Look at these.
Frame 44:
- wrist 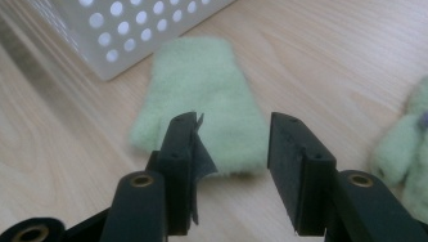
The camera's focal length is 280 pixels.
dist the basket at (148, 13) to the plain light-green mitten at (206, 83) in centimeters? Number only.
6.3

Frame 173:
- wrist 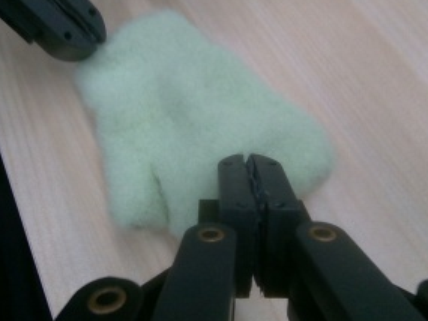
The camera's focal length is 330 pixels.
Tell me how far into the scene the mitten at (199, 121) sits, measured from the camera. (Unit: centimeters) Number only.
12.5

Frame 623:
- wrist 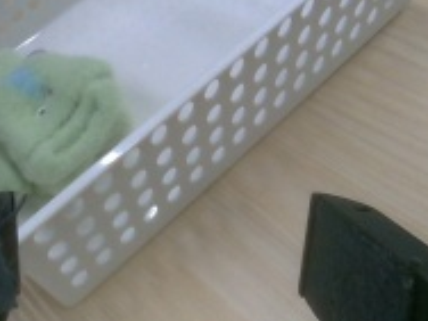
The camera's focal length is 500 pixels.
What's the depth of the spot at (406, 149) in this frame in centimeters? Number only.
26.2

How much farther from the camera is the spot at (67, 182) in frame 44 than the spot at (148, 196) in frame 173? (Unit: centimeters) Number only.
5.7

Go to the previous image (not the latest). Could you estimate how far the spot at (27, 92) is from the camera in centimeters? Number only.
15.7

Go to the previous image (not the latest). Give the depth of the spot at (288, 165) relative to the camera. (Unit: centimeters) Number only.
11.9

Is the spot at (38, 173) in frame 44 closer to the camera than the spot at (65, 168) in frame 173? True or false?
false

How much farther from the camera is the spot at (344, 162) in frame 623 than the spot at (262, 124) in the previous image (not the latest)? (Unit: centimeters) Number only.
13.6

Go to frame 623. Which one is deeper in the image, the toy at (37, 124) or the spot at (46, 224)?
toy at (37, 124)

